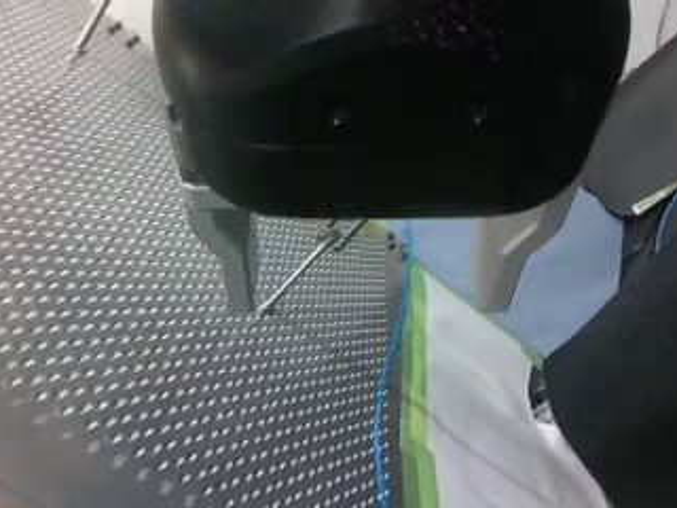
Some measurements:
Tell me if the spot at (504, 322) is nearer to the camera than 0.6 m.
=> No
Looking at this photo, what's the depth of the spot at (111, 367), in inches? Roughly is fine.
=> Approximately 19 in
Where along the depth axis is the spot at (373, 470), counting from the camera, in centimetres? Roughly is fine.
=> Approximately 62 cm
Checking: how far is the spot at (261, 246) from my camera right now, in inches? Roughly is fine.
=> Approximately 31 in
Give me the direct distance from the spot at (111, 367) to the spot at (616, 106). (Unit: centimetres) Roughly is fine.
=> Approximately 140 cm
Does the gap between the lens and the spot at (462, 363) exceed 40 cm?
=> Yes
